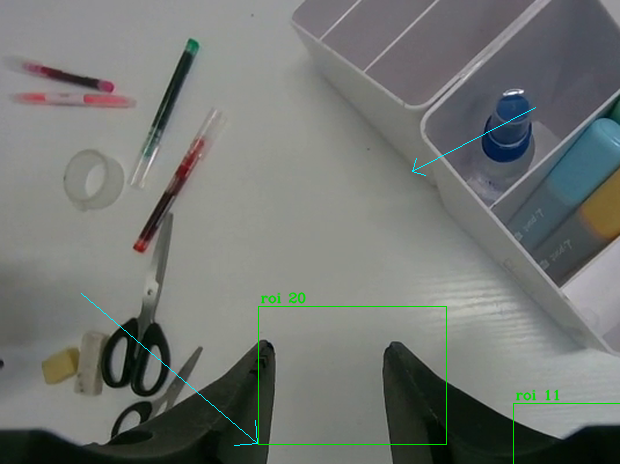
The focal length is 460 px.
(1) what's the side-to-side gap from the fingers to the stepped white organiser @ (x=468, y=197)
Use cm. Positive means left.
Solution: -6.8
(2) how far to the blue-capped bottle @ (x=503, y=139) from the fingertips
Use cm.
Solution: 13.8
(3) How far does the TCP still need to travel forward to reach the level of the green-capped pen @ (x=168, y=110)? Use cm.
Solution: 30.2
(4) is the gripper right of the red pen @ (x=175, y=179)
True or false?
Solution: True
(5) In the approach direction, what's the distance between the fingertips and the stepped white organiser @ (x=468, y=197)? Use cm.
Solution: 9.6
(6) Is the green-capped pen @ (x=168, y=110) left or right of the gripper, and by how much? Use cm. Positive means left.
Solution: 14.3
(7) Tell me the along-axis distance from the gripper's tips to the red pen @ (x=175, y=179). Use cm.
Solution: 24.6
